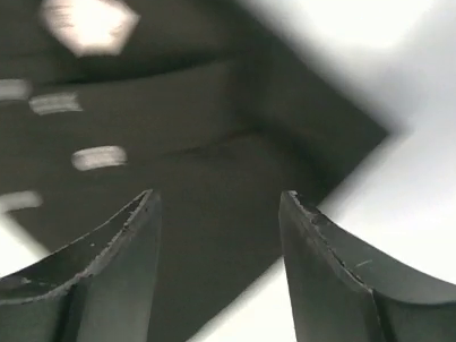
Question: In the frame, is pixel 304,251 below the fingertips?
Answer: yes

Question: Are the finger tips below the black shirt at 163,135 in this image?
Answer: yes

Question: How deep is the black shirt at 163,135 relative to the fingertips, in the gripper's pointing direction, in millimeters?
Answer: 77 mm

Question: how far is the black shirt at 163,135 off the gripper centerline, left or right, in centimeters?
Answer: 3.1 cm to the left

